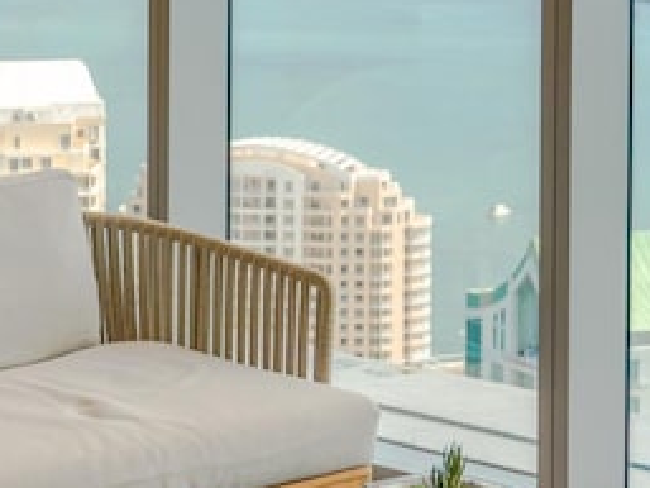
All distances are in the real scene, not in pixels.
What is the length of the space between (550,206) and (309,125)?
2.69 feet

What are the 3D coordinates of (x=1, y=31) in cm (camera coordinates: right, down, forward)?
(-86, -57, 617)

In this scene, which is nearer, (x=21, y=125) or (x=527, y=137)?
(x=527, y=137)

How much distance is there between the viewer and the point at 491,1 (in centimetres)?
498

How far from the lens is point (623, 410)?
4.76m

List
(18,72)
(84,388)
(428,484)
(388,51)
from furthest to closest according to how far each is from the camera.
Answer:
(18,72)
(388,51)
(84,388)
(428,484)

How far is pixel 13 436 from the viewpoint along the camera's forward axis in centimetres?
396

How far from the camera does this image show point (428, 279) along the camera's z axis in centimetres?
516

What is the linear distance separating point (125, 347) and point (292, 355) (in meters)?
0.38

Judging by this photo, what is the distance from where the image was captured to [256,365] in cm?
468

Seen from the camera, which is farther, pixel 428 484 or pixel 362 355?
pixel 362 355

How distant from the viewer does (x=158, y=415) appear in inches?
164

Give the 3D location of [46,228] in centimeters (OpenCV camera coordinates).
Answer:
(-57, -3, 474)

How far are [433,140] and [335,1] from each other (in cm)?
45

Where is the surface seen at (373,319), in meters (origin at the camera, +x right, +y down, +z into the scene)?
(0.11, 0.17, 5.28)

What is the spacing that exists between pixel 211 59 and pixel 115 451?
179 centimetres

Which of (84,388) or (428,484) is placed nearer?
(428,484)

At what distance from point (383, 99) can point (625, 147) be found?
2.39 ft

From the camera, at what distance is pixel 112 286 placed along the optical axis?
4926 mm

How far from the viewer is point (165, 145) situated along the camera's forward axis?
560 cm

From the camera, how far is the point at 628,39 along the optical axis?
185 inches

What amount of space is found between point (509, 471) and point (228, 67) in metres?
1.25

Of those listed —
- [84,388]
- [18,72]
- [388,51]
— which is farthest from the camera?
[18,72]
